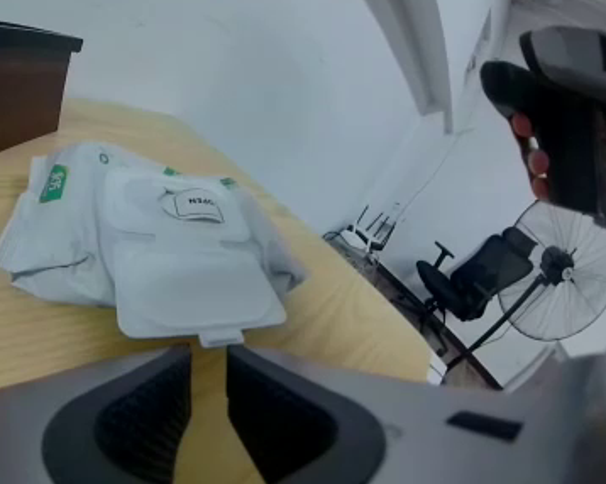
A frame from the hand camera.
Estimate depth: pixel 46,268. 78 mm
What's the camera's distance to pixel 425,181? 2508 mm
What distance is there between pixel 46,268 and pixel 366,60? 1152 mm
